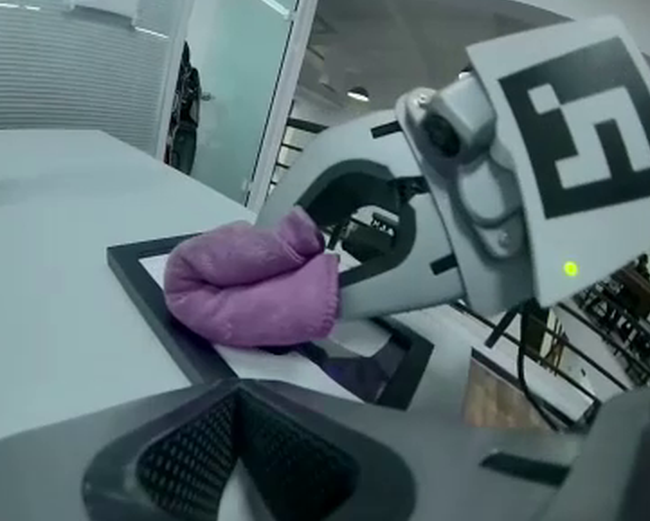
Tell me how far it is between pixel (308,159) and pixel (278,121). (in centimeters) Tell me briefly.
I get 210 cm.
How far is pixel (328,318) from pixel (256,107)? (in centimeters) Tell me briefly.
That's roughly 224 cm.
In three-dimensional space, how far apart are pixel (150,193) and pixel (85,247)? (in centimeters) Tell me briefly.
I'd say 16 cm.
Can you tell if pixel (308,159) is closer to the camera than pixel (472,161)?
no
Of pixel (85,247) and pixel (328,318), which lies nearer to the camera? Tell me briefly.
Pixel (328,318) is nearer.
